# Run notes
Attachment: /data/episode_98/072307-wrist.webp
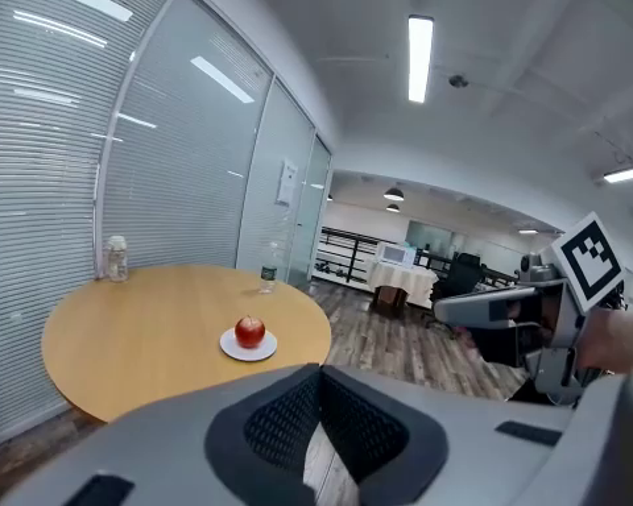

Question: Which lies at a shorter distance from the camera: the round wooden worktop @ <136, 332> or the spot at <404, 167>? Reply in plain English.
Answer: Of the round wooden worktop @ <136, 332> and the spot at <404, 167>, the one in front from the camera's view is the round wooden worktop @ <136, 332>.

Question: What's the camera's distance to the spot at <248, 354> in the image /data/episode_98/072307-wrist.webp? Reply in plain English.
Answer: In camera coordinates, the spot at <248, 354> in the image /data/episode_98/072307-wrist.webp has a depth of 31.7 cm.

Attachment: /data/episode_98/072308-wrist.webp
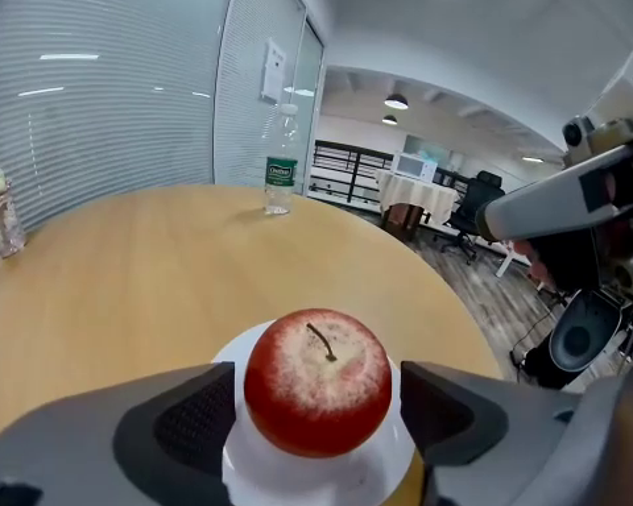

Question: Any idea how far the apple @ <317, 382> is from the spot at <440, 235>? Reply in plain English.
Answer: The distance separating the apple @ <317, 382> and the spot at <440, 235> is roughly 226.2 cm.

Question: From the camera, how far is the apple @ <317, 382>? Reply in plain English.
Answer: From the lens, the apple @ <317, 382> is about 5.9 cm away.

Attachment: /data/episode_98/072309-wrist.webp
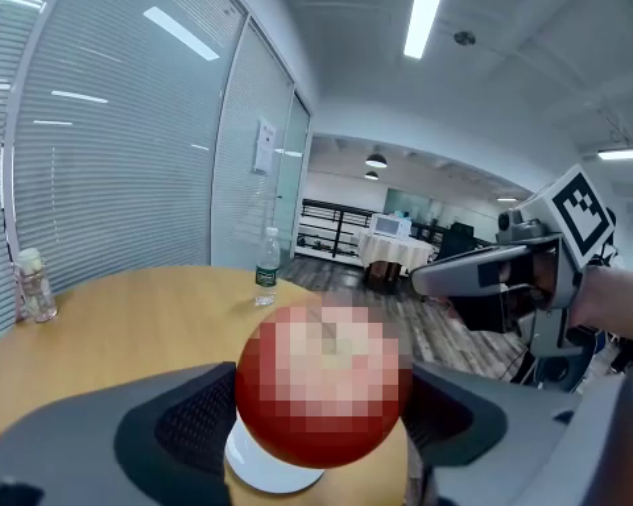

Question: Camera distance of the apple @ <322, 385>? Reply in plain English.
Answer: The distance from the camera to the apple @ <322, 385> is 5.8 cm.

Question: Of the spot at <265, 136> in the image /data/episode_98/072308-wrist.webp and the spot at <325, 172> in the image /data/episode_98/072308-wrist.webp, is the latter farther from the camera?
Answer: yes

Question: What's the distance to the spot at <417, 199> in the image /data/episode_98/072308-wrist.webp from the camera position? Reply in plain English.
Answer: Measured from the camera, the spot at <417, 199> in the image /data/episode_98/072308-wrist.webp is 140.9 cm away.

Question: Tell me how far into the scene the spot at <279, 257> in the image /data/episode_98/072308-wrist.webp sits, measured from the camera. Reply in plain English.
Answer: The distance from the camera to the spot at <279, 257> in the image /data/episode_98/072308-wrist.webp is 28.2 cm.

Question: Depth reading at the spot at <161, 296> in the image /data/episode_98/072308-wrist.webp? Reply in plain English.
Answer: As far as I can tell, the spot at <161, 296> in the image /data/episode_98/072308-wrist.webp is 18.5 cm from the camera.

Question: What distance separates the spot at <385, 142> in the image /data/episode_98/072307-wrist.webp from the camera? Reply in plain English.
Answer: The photo places the spot at <385, 142> in the image /data/episode_98/072307-wrist.webp at a depth of 226.4 cm.

